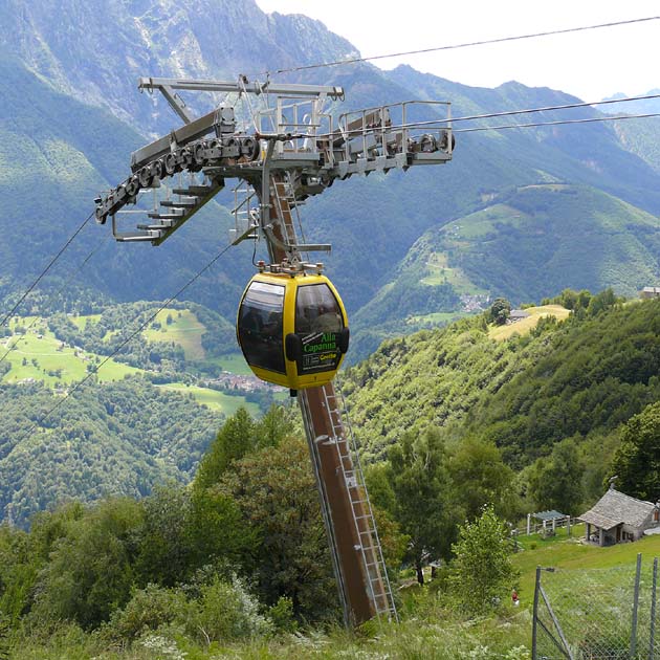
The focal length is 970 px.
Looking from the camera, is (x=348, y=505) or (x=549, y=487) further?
(x=549, y=487)

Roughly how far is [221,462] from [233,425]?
1315mm

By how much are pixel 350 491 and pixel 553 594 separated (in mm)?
6551

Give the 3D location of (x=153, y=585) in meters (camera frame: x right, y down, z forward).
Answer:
(-3.80, 5.50, 20.86)

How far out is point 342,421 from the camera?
1839 centimetres

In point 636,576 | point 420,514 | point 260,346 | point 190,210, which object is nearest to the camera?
point 636,576

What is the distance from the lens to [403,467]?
136 feet

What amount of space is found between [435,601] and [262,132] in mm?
10352

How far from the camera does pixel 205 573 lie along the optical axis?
73.3ft

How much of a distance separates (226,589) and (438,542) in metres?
21.8

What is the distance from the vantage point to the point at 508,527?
44.9 meters

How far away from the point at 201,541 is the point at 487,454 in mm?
24184

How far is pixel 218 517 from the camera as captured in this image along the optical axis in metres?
23.1

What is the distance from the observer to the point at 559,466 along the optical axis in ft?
200

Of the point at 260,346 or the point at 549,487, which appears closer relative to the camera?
the point at 260,346

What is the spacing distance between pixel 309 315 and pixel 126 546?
12.9 metres

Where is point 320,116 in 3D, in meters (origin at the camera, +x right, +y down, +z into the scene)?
(-0.18, -3.95, 17.92)

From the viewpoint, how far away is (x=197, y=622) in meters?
17.8

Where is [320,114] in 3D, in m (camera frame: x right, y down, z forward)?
(-0.18, -3.96, 17.80)

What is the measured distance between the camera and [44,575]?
28.9 meters

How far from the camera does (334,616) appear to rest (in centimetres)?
2278

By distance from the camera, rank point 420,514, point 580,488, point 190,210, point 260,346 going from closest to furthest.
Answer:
point 260,346, point 190,210, point 420,514, point 580,488

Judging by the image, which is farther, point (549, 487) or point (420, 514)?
point (549, 487)
